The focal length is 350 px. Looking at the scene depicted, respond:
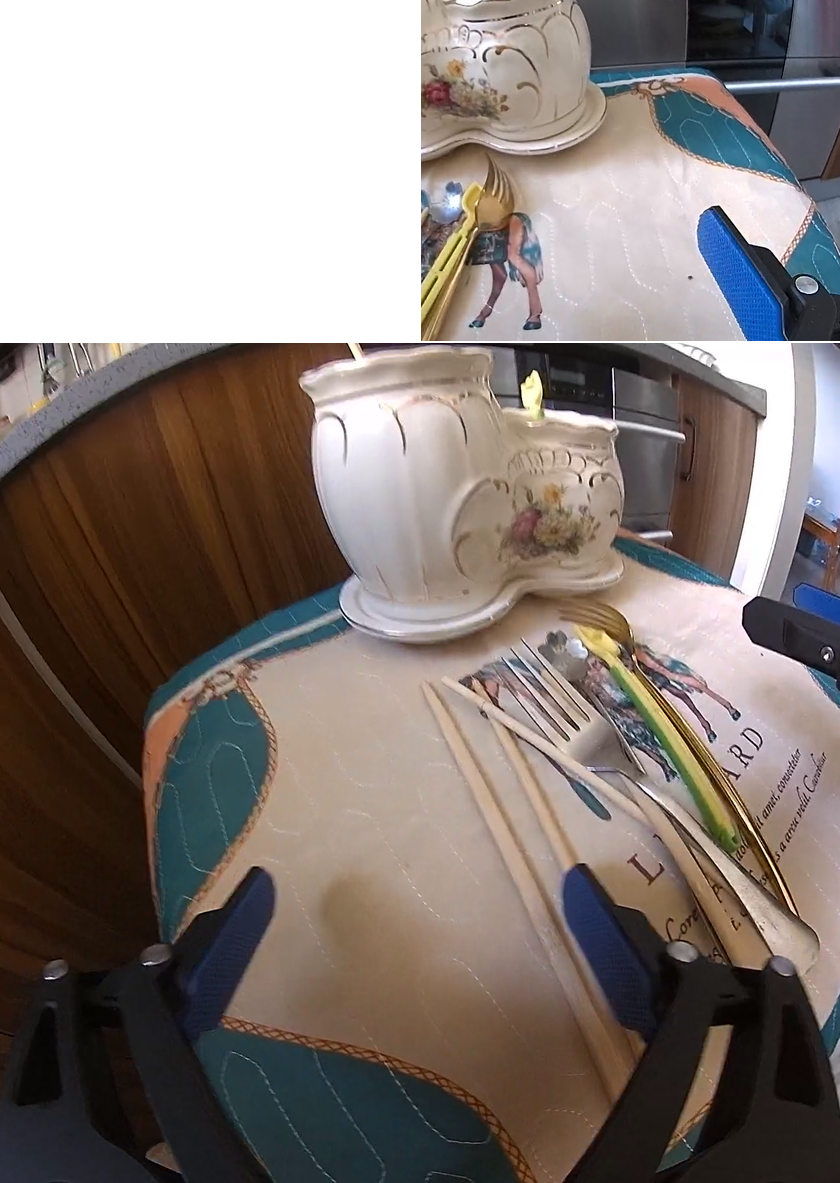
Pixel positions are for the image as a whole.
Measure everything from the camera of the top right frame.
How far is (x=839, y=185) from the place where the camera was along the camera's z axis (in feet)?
2.644

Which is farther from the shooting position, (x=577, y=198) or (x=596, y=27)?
(x=596, y=27)

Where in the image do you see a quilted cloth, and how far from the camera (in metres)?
(617,253), 0.173 metres

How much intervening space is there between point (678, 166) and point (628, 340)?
0.376 feet

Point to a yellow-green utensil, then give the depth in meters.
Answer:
(427,297), 0.140 meters

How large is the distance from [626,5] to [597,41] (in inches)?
2.76

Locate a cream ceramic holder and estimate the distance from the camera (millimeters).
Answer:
[460,61], 165 millimeters

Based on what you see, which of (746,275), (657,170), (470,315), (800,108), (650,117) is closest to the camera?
(746,275)

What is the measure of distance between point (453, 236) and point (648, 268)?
0.103 metres

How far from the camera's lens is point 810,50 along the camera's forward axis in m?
0.529

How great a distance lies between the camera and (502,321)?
14.2 centimetres

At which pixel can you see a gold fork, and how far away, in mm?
[493, 210], 190 mm

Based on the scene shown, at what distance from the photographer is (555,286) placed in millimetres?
158

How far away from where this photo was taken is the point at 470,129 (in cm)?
21.6

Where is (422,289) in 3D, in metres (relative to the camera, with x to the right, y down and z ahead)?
(-0.098, 0.063, 0.141)

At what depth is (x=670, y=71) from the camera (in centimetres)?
31.4

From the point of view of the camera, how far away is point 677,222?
18.7 cm

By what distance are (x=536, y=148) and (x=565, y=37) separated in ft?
0.223

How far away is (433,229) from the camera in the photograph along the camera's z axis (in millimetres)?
179

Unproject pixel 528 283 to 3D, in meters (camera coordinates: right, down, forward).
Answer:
(-0.047, 0.057, 0.158)

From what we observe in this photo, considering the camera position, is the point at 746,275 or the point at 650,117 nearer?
the point at 746,275
